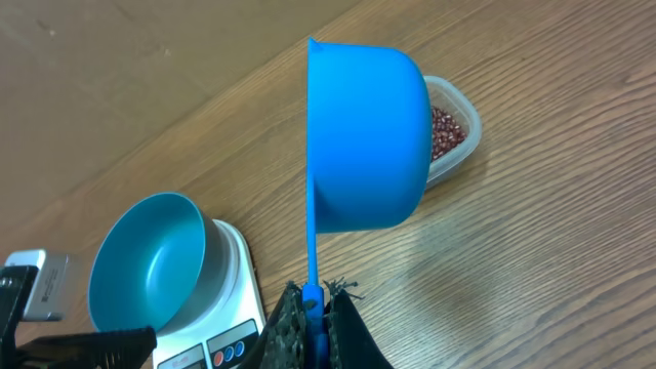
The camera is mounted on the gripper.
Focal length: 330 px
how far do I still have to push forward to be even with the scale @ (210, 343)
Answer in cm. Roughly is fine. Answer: Around 20 cm to go.
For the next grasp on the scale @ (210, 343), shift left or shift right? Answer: Easy: left.
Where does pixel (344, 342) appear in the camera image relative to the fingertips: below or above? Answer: In the camera image, pixel (344, 342) is below the fingertips.
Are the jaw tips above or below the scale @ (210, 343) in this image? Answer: The jaw tips appear above the scale @ (210, 343) in the image.
